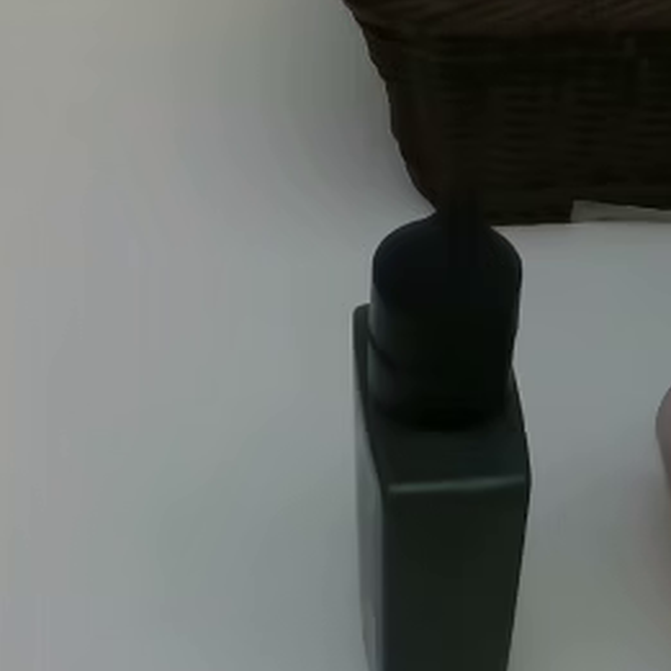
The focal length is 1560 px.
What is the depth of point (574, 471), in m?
0.475
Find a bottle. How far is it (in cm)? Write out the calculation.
Pixel: (446, 476)
Endpoints: (359, 475), (529, 470)
Size in the image = √((529 − 359)² + (475 − 470)²) = 170 px
Real size ≈ 3.6 cm
Depth = focal length × real size ÷ size in the image = 1560 × 3.6 ÷ 170 = 33.0 cm
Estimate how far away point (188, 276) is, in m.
0.522
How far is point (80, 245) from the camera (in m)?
0.530
